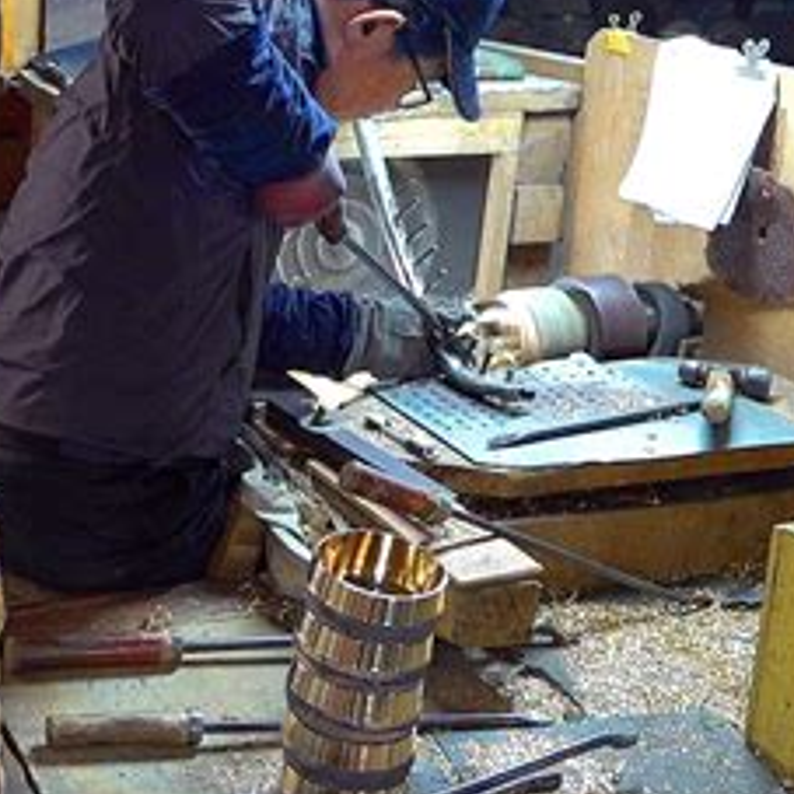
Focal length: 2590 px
Less than 1m between the lens and the work glove at (x=390, y=341)? Format: JSON
Answer: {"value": false}
Please tell me the depth of the hand tool on bench at (x=201, y=729) as seen from the camera. (Unit: m) Format: JSON
Answer: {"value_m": 2.38}
Tell me the distance from the viewpoint to point (x=201, y=397). (Unit: m) Format: JSON
Answer: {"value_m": 2.77}
Tell me how far into the scene the metal plate on bench at (x=589, y=403) sits, measured from the camera. (Unit: m) Format: JSON
Answer: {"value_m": 2.80}
how far between the pile of brass bowls at (x=358, y=676) and the metal plate on bench at (x=589, y=403)
(Unit: m) Format: JSON
Answer: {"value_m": 0.75}
